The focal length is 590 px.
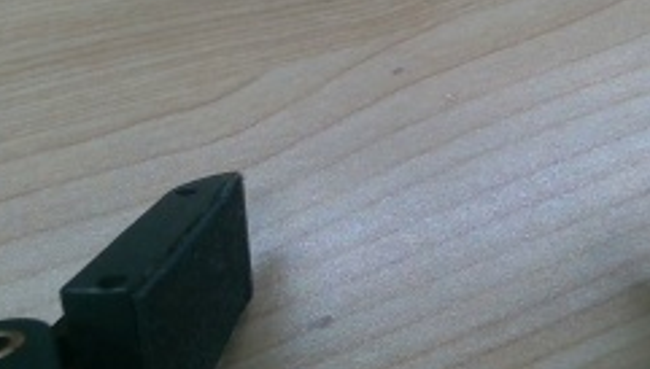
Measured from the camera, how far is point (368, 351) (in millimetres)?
104

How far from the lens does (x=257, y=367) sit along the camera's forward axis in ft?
0.345

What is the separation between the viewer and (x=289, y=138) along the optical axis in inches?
4.90

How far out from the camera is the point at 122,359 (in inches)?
2.49

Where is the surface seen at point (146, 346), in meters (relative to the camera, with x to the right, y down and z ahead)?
(-0.018, 0.017, 0.063)

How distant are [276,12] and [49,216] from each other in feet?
0.216

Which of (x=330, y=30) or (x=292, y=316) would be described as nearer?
(x=292, y=316)

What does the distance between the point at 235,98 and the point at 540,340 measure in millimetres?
80

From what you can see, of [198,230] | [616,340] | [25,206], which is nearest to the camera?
[198,230]

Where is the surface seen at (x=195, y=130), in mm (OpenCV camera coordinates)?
(-27, -11, 128)

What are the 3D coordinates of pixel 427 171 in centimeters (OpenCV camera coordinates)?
(2.1, -0.3, 11.8)

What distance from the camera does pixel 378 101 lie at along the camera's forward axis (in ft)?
0.415

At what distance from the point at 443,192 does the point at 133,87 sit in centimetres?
7.2

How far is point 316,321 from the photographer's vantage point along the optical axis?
0.107m

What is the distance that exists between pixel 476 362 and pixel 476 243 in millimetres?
22

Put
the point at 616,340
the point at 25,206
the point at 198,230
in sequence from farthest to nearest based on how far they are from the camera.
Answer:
the point at 25,206 → the point at 616,340 → the point at 198,230

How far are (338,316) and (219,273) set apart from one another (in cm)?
3.4

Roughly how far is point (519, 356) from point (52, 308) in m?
0.085

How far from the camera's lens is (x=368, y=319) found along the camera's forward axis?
0.107 meters

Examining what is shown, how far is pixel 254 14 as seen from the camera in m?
0.141

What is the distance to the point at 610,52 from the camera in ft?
0.415

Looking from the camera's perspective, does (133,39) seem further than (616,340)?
Yes
